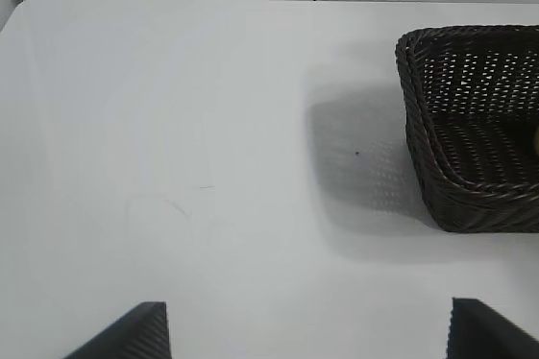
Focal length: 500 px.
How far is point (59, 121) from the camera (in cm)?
49.8
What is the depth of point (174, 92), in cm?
53.5
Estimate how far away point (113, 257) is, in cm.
40.5
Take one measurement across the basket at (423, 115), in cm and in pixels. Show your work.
Real size ≈ 18.5 cm
Opposite edges: (504, 25), (507, 231)
Size in pixels = √((507 − 504)² + (231 − 25)²) = 206 px
